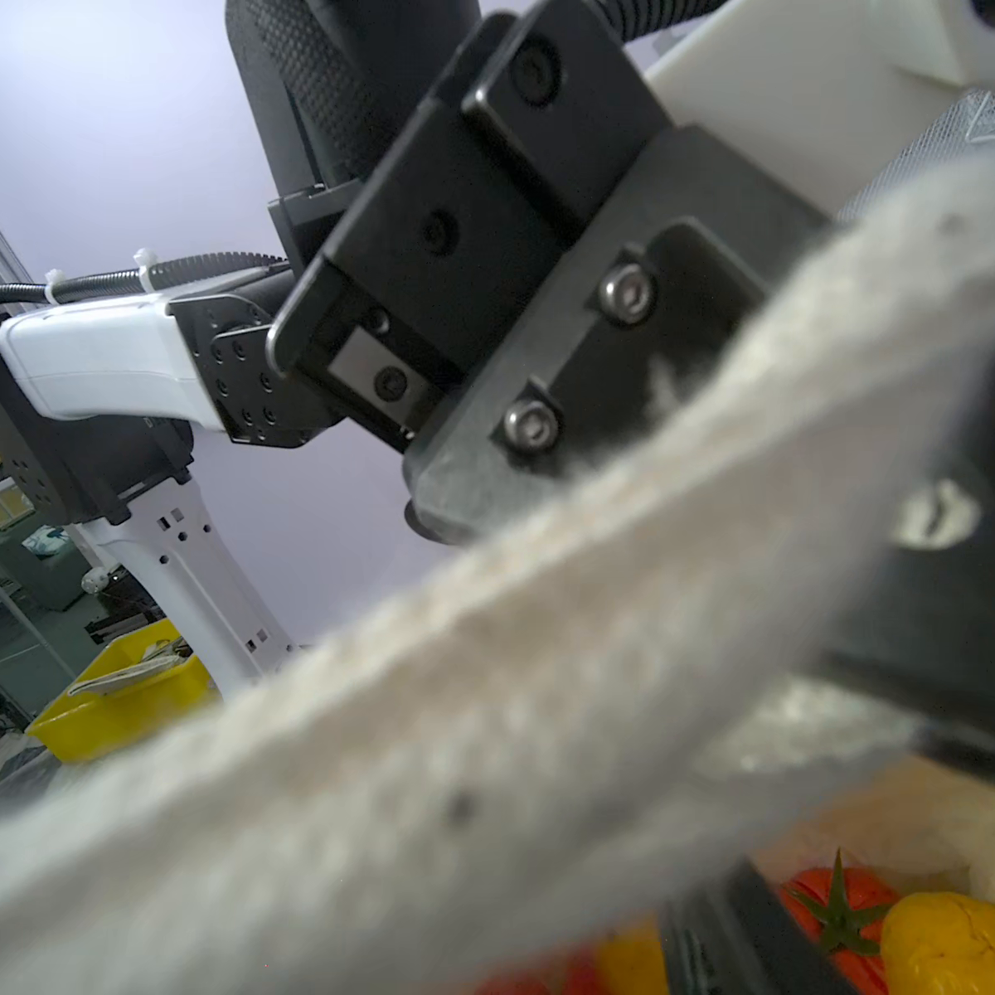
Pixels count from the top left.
[request] What's the along-axis gap between the gripper tips and the yellow fruit at [979, 947]? A rough figure will do.
[reply] 2 inches
[request] is the yellow fruit at [979, 947] left of the jaws
Reply YES or NO.
[reply] NO
[request] Teleop question: on the wrist feed, do I drive up or down to aim at the yellow fruit at [979, 947]?
[reply] down
